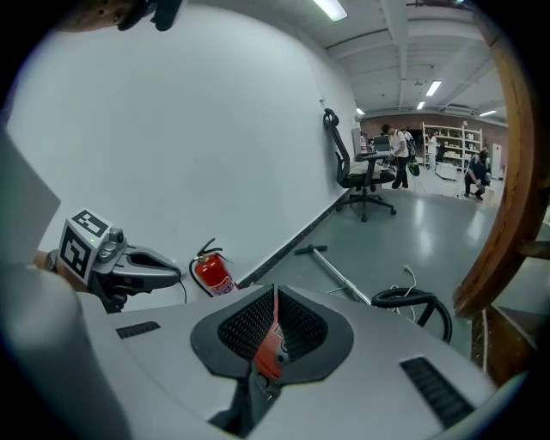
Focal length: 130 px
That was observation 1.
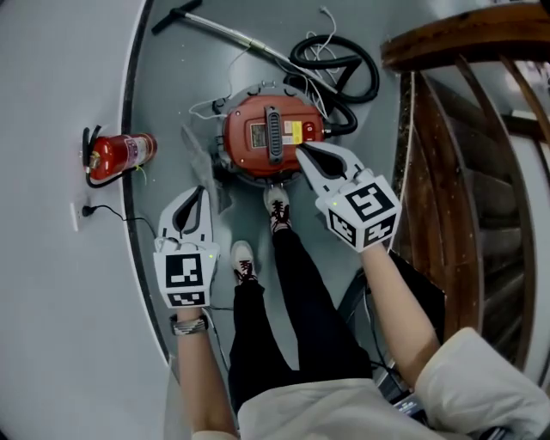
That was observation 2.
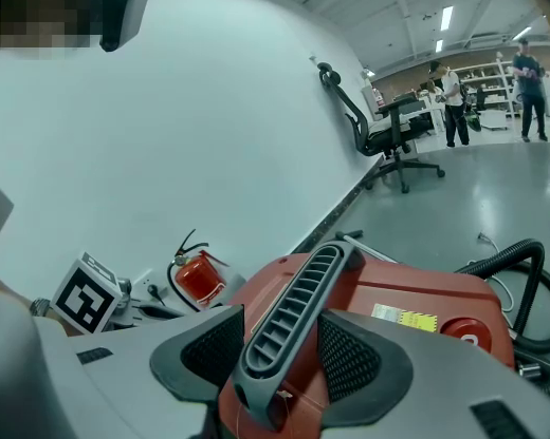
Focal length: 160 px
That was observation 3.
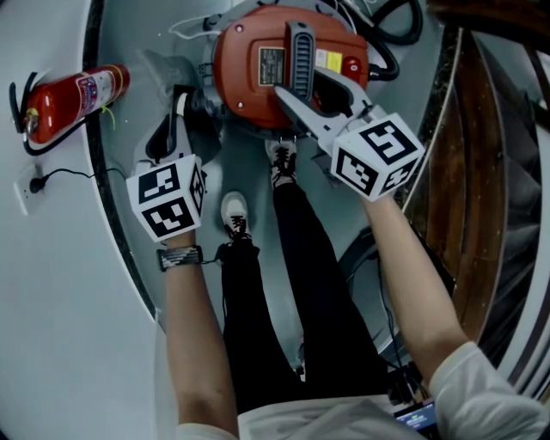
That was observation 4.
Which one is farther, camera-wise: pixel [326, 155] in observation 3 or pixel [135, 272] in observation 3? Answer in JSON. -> {"estimate": "pixel [326, 155] in observation 3"}
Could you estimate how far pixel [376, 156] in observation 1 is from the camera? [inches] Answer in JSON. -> {"estimate_in": 34.3}
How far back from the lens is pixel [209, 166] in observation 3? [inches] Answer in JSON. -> {"estimate_in": 24.4}
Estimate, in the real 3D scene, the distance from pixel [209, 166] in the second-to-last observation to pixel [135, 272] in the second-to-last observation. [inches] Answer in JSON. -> {"estimate_in": 19.4}
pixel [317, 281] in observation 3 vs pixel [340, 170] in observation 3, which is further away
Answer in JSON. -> {"estimate": "pixel [340, 170] in observation 3"}
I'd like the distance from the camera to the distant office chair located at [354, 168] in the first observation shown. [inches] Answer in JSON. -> {"estimate_in": 43.7}
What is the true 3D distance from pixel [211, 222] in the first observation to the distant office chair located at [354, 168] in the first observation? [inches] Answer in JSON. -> {"estimate_in": 51.6}
